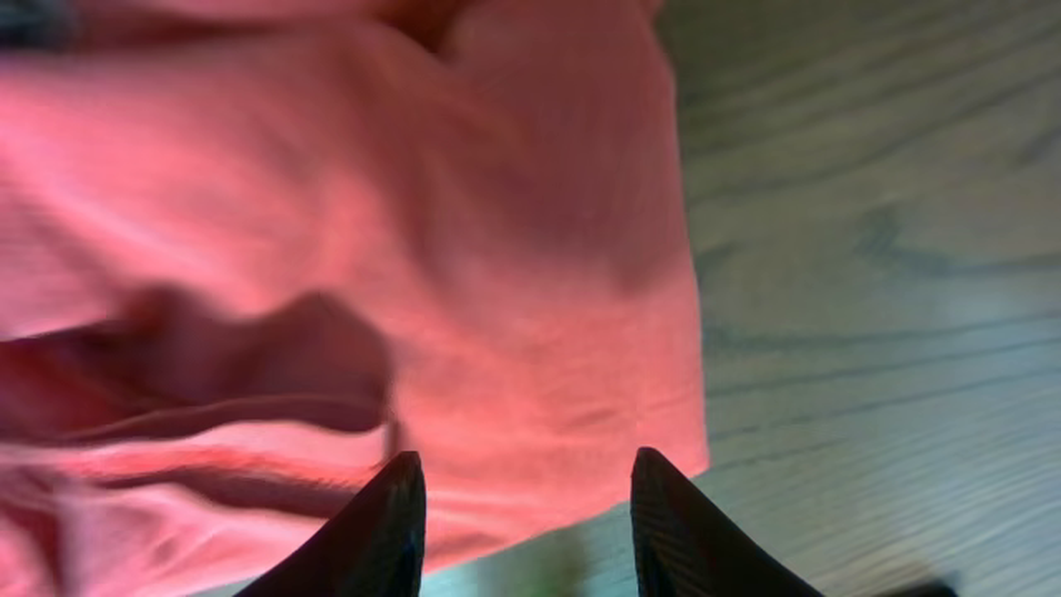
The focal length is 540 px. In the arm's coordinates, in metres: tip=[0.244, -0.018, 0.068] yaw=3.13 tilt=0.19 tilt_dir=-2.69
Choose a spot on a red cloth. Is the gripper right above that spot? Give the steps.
Red cloth: at (343, 239)
Spot straight below the gripper: (485, 327)
Error right in the picture ~ -0.039 m
Error up in the picture ~ 0.030 m
Picture right, in the arm's axes = (cos(yaw), sin(yaw)) = (cos(3.13), sin(3.13)) = (-1.000, 0.012)
Picture up, in the arm's axes = (-sin(yaw), cos(yaw)) = (-0.012, -1.000)
Move = error right * picture right + error up * picture up = -0.039 * (-1.000, 0.012) + 0.030 * (-0.012, -1.000) = (0.039, -0.030) m
Target = tip + move = (0.244, -0.018) + (0.039, -0.030) = (0.283, -0.048) m
Distance to move = sqrt(0.039**2 + (-0.030)**2) = 0.049 m
Lined up (within 0.02 m)? 0.049 >= 0.02, so no
